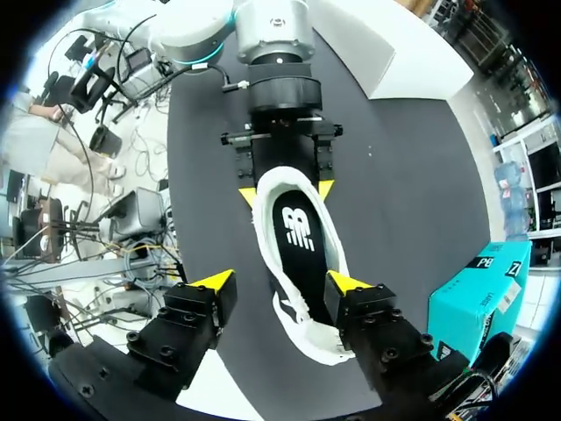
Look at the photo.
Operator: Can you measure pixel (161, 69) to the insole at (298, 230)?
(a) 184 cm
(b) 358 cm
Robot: (a) 184 cm
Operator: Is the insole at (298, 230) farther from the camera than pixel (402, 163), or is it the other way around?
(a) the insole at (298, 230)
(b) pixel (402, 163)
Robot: (b) pixel (402, 163)
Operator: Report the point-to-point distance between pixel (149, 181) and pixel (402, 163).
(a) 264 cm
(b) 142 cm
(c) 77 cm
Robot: (b) 142 cm
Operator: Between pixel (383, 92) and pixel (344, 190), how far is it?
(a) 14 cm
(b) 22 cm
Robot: (b) 22 cm
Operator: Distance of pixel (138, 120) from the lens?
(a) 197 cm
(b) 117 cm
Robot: (b) 117 cm
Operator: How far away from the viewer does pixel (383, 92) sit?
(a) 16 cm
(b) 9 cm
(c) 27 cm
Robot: (c) 27 cm
